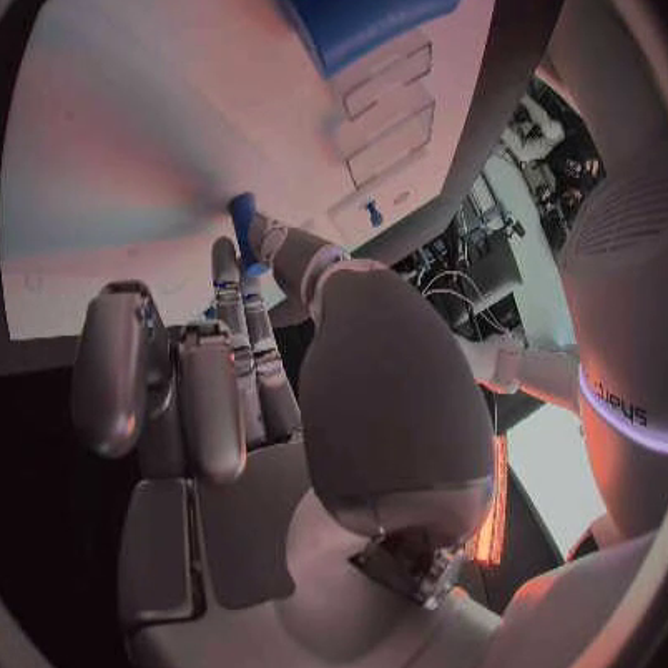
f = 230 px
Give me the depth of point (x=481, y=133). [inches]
7.9 inches
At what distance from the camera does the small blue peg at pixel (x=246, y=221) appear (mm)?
112 millimetres
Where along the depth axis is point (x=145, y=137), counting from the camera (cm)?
5.7 centimetres
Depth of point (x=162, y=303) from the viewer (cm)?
17.6 centimetres
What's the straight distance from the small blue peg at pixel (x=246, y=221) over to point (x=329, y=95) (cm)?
7.4 centimetres
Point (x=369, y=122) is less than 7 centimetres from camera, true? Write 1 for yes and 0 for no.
0
